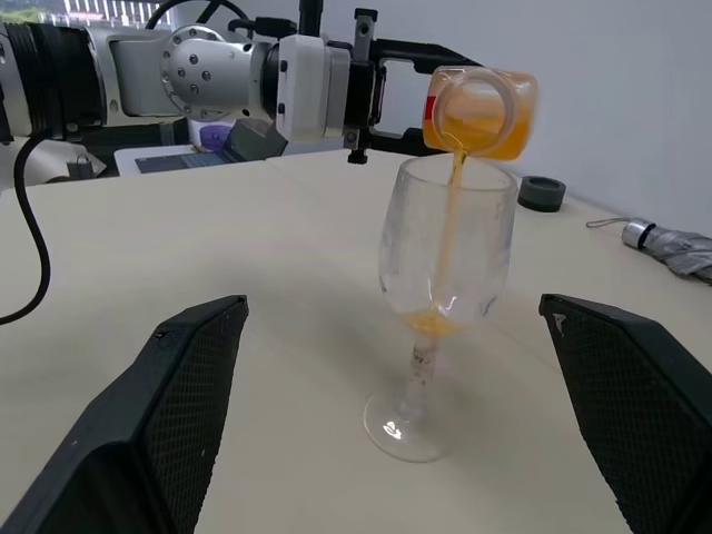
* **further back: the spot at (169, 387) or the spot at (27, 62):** The spot at (27, 62).
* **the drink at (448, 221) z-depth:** 20.3 centimeters.
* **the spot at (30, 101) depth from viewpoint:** 24.1 centimeters.
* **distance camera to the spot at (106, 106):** 26.3 centimeters.
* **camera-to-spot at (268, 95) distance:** 26.1 centimeters.
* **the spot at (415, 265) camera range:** 21.8 centimeters.
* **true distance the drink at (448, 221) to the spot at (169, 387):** 16.2 centimeters.
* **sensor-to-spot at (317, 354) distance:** 34.8 centimeters.
